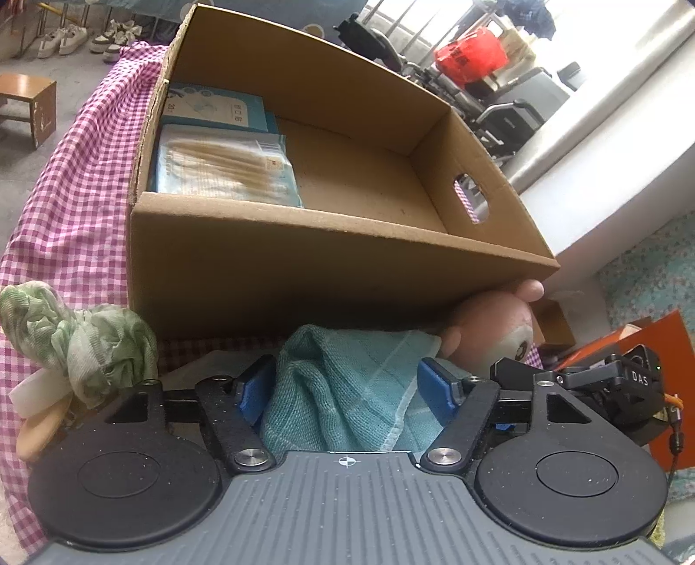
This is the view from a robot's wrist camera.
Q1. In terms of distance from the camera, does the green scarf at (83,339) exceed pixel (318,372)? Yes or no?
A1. No

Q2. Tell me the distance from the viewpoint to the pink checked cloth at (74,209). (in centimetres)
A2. Roughly 16.3 cm

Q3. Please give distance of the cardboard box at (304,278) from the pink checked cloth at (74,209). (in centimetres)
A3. Roughly 17.9 cm

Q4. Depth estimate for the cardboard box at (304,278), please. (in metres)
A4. Roughly 0.152 m

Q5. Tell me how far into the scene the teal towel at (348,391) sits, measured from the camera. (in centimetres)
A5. Roughly 13.6 cm

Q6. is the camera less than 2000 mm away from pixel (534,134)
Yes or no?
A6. Yes

